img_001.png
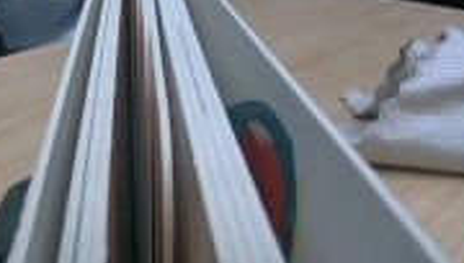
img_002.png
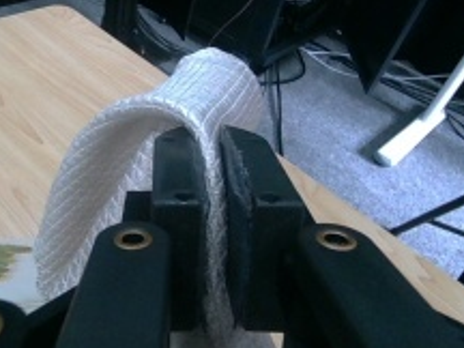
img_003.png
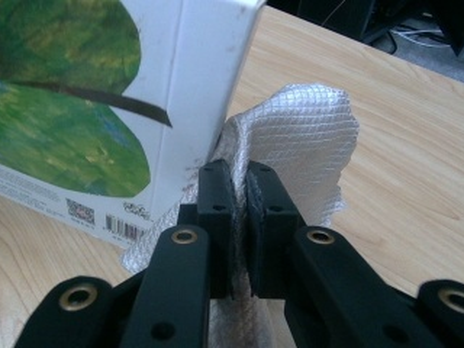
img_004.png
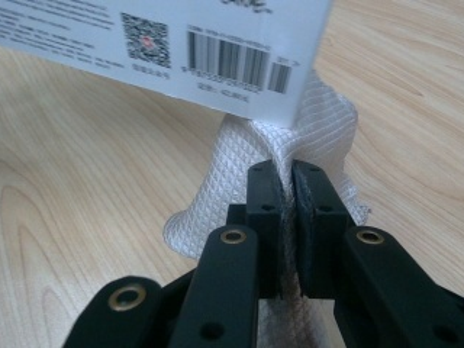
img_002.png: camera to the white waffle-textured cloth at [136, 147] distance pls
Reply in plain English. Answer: The camera is 13.0 centimetres from the white waffle-textured cloth at [136, 147].
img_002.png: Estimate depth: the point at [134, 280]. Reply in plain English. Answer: Somewhere near 6.3 centimetres.
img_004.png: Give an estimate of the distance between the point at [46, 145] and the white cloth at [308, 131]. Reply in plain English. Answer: It comes to 21.3 centimetres.
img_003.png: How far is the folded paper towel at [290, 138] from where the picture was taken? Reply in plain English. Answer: Close to 11.7 centimetres.
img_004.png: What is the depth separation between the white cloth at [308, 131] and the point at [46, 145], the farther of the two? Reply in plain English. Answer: Approximately 13.6 centimetres.
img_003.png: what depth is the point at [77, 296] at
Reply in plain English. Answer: 5.8 centimetres from the camera.
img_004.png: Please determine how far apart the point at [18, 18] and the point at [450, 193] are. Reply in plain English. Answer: I get 22.8 centimetres.
